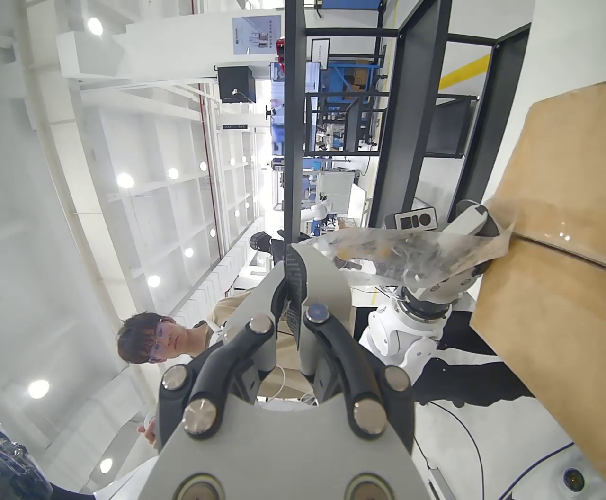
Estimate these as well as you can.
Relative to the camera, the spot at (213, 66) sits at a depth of 2641 mm.
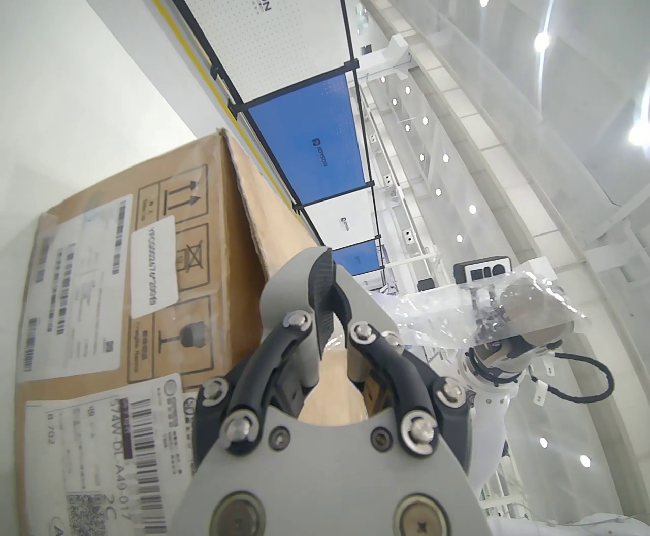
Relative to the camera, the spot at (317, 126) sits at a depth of 2363 mm.
